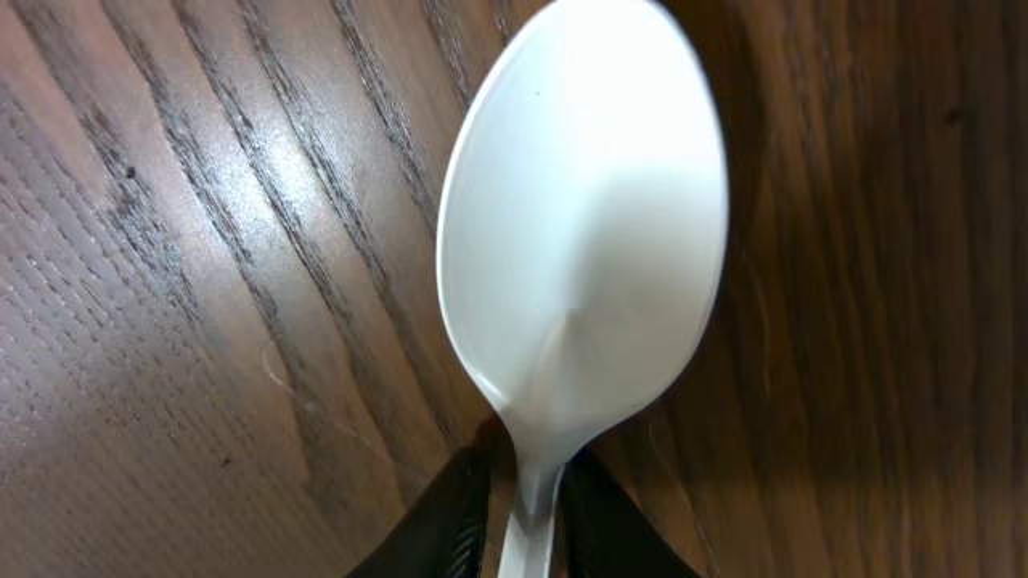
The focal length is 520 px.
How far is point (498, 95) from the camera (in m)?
0.071
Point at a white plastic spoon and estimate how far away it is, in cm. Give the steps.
Location: (583, 219)
Edges: (439, 289), (715, 289)
Span in pixels = 715 - 439 = 276 px
True span: about 4.2 cm
Depth = focal length * true span / span in pixels = 520 * 4.2 / 276 = 7.9 cm
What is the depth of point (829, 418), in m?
0.090
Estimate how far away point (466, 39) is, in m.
0.070
